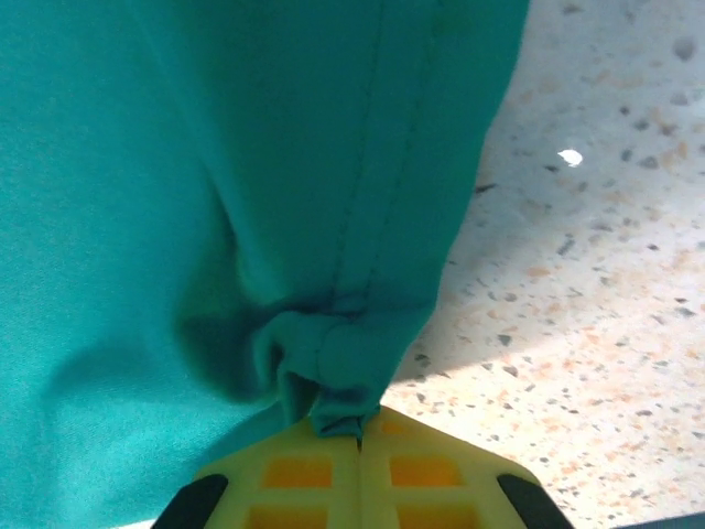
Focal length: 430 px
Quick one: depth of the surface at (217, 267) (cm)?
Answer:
Around 8.1 centimeters.
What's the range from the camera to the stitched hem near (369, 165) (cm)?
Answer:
Around 6.8 centimeters.
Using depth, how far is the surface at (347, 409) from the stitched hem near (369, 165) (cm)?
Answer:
Around 4.2 centimeters.
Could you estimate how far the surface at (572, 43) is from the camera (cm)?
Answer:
Around 6.0 centimeters.
